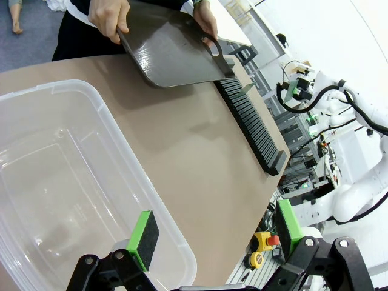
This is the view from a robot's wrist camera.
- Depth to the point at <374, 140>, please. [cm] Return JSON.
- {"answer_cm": 225.2}
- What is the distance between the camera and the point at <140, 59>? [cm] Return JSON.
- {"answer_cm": 42.3}
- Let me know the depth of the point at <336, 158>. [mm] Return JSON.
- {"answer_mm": 2492}
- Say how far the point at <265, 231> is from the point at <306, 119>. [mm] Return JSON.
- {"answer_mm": 2042}
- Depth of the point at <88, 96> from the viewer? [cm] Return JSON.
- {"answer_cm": 27.5}
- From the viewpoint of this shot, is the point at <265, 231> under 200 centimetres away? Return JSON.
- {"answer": true}
